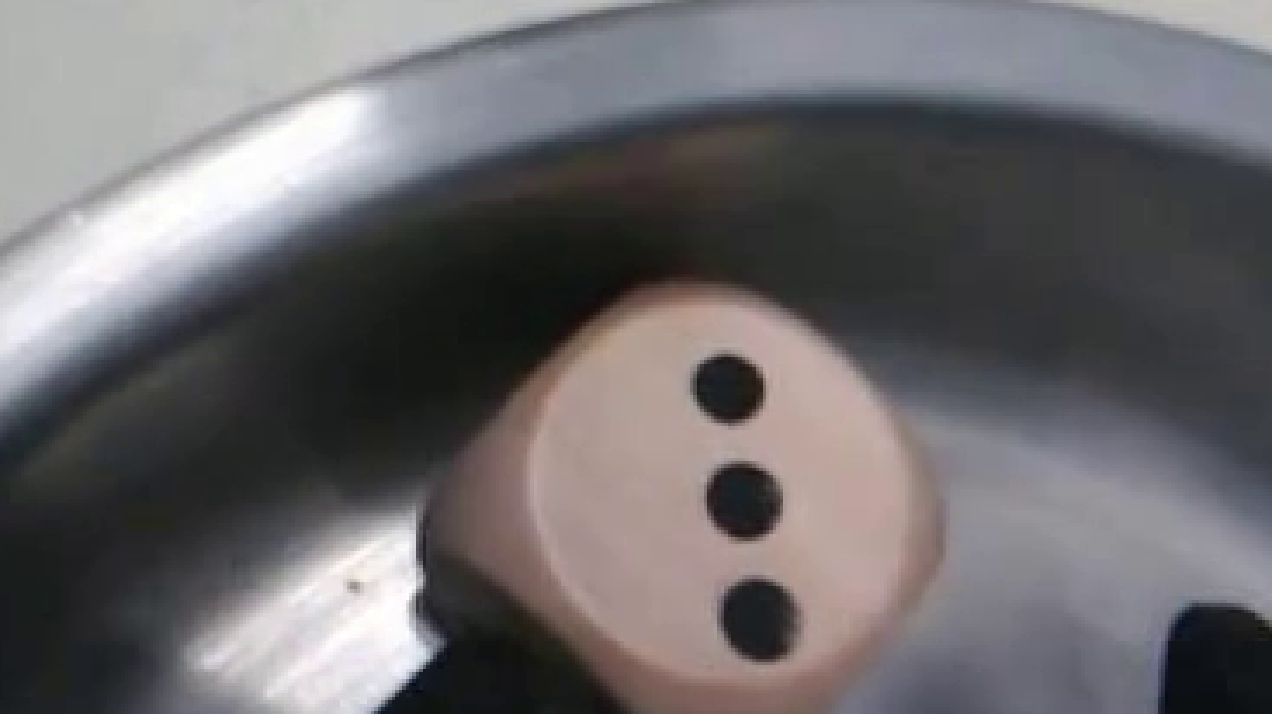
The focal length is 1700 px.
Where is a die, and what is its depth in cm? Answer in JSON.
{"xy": [681, 528], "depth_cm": 11.6}
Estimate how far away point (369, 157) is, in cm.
10.2
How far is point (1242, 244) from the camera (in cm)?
12.8
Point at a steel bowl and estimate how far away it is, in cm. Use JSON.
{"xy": [1065, 140], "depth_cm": 11.9}
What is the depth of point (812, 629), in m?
0.116
